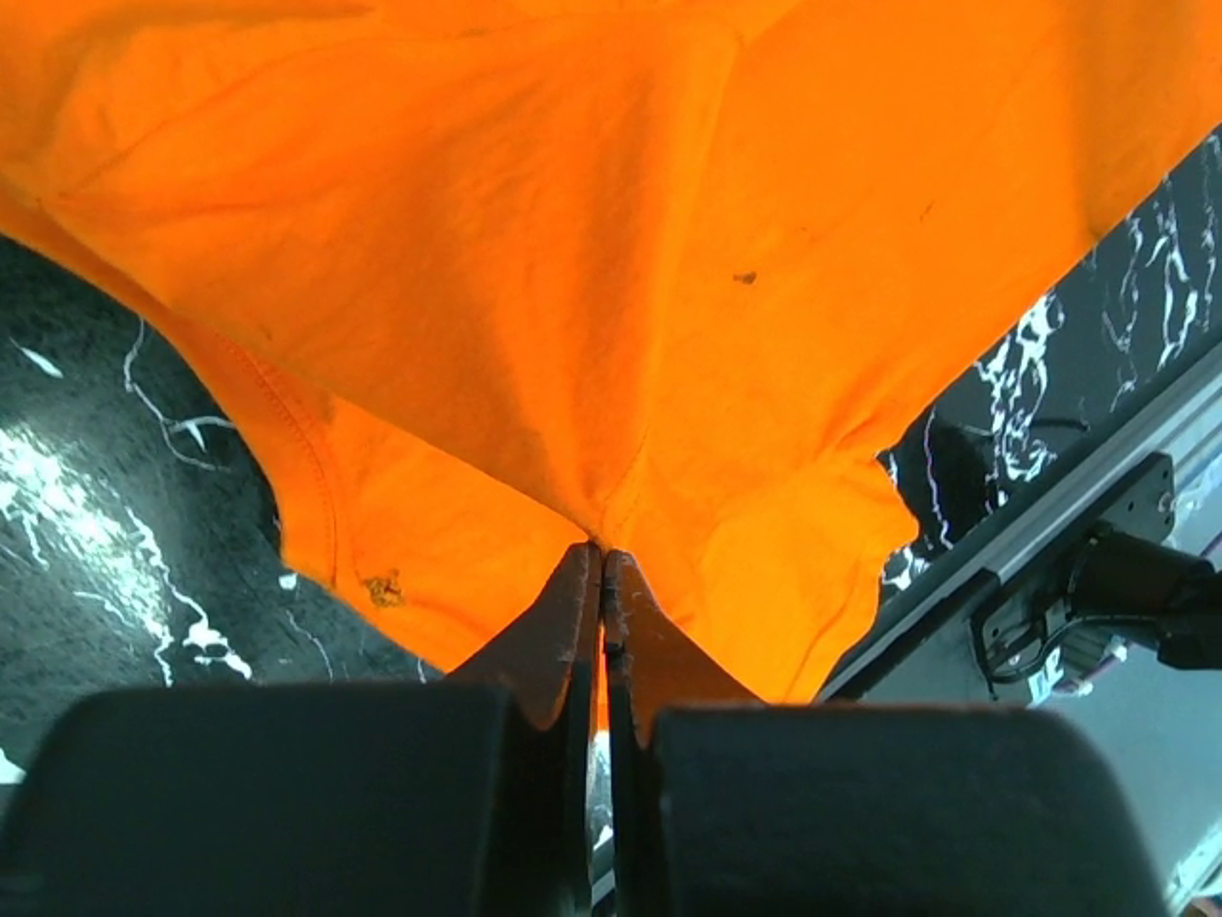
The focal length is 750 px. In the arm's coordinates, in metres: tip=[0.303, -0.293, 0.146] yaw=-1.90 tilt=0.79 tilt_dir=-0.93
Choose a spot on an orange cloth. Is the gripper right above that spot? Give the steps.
Orange cloth: at (527, 277)
Where the gripper would land: (441, 452)
Offset right in the picture ≈ 0.033 m
Offset up in the picture ≈ 0.056 m
Picture right, in the arm's axes = (cos(yaw), sin(yaw)) = (cos(-1.90), sin(-1.90)) = (-0.323, -0.946)
Picture up, in the arm's axes = (-sin(yaw), cos(yaw)) = (0.946, -0.323)
Move = offset right · picture right + offset up · picture up = 0.033 · (-0.323, -0.946) + 0.056 · (0.946, -0.323) = (0.042, -0.049) m
New position = tip + move = (0.303, -0.293) + (0.042, -0.049) = (0.345, -0.342) m
Length of the move = √(0.042² + (-0.049)²) = 0.065 m
Lined up (within 0.02 m)? 0.065 ≥ 0.02, so no
